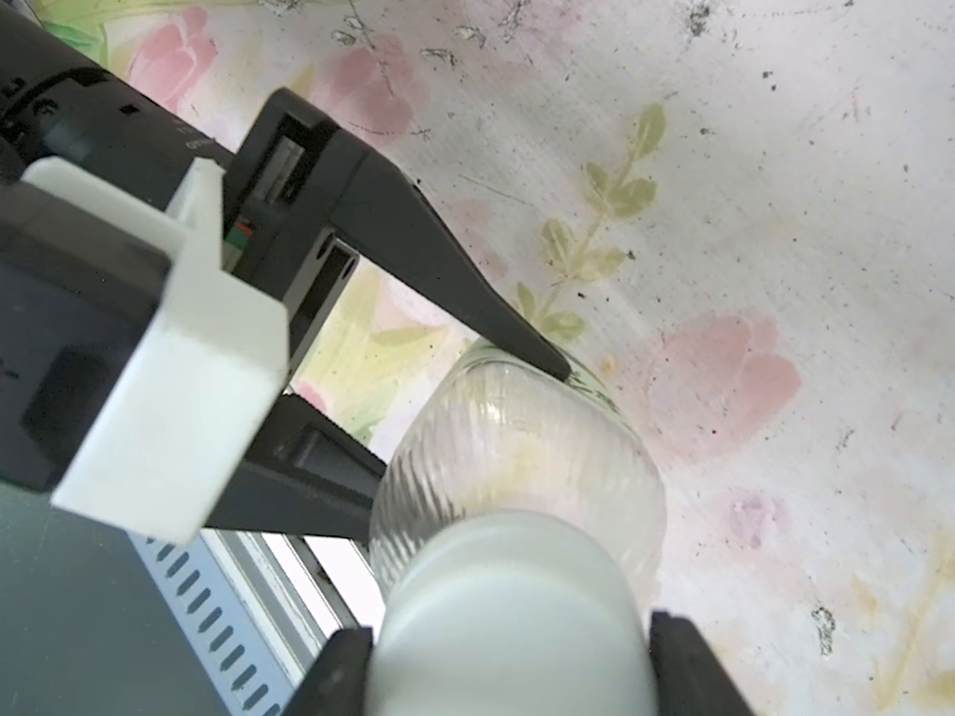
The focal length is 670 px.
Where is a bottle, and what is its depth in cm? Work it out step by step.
Pixel: (536, 569)
Opposite edges: (386, 610), (643, 617)
Span in the image = √((643 − 386)² + (617 − 610)²) = 257 px
Actual span ≈ 3.3 cm
Distance from the camera = focal length × actual span / span in the image = 670 × 3.3 / 257 = 8.6 cm
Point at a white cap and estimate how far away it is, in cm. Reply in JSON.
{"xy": [509, 677], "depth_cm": 8.3}
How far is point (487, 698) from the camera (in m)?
0.083
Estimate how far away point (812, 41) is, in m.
0.296
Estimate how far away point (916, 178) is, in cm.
28.1
